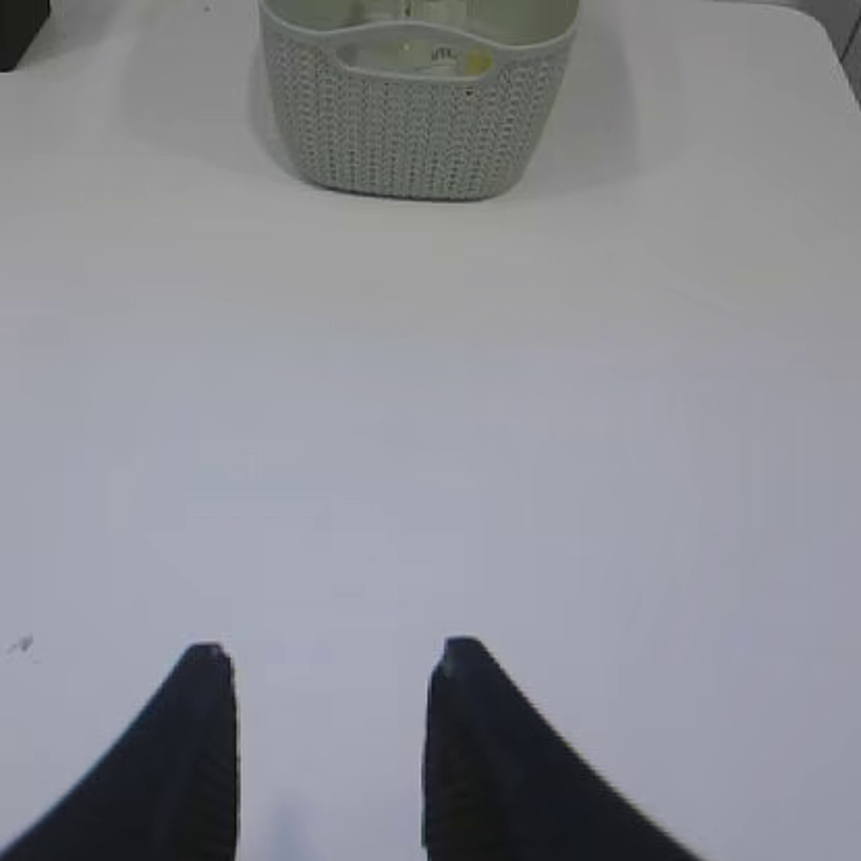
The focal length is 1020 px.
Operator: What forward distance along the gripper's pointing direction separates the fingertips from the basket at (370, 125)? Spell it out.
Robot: four hundred four millimetres
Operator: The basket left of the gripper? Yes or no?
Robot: no
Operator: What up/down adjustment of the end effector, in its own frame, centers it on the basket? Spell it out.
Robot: seventeen millimetres up
